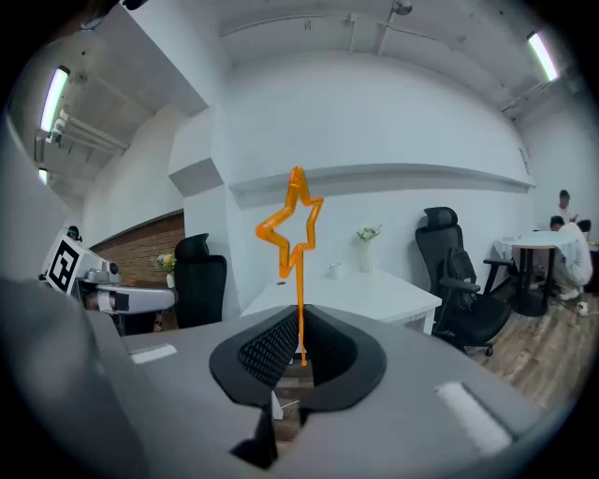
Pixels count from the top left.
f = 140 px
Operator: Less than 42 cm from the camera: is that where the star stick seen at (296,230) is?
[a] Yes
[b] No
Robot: [b]
